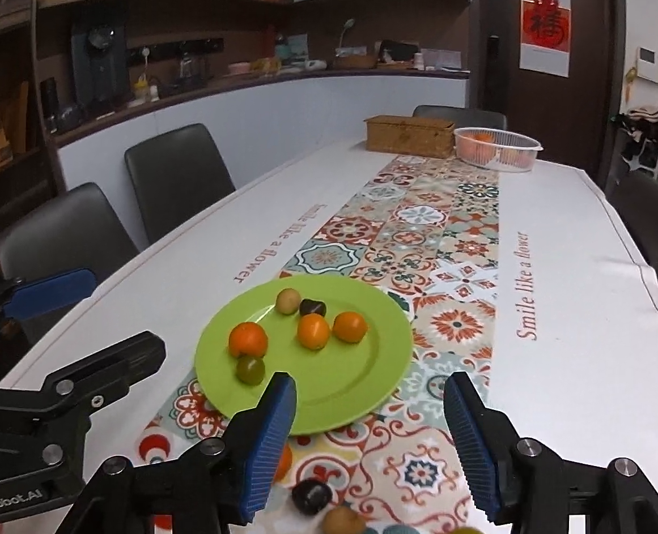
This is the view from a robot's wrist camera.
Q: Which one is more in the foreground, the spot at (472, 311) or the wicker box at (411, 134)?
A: spot at (472, 311)
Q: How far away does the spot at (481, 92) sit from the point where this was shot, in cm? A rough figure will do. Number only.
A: 184
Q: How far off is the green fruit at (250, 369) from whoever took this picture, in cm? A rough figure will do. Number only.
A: 31
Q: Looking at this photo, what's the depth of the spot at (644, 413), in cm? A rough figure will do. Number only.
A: 22
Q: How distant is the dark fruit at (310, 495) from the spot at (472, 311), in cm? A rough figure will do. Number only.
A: 28
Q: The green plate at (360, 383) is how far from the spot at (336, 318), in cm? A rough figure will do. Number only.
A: 8
